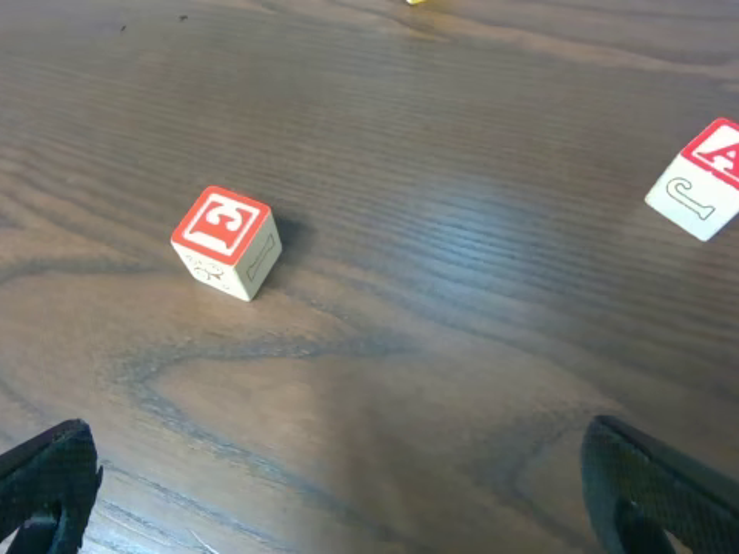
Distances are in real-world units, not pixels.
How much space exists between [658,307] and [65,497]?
0.677 ft

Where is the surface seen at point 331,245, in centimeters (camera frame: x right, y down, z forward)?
(-1.7, -1.4, 21.9)

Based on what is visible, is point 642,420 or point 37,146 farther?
point 37,146

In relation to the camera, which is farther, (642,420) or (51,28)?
(51,28)

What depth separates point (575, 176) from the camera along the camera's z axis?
0.770ft

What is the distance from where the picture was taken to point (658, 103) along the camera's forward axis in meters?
0.255

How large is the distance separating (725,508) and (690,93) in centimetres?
25.4

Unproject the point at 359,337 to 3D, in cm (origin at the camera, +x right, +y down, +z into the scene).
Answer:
(-0.4, 2.4, 19.8)

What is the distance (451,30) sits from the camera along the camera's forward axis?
28.5 centimetres

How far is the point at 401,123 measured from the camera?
9.91 inches

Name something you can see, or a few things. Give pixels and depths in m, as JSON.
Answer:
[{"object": "red-faced block", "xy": [225, 242], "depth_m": 0.185}]

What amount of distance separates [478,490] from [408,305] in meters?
0.072

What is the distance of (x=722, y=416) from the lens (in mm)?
184

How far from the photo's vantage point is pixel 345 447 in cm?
17.9

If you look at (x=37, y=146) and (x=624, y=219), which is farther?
(x=37, y=146)

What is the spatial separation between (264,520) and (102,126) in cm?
21.4

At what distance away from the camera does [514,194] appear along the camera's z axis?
0.230 metres

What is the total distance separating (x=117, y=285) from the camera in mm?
210
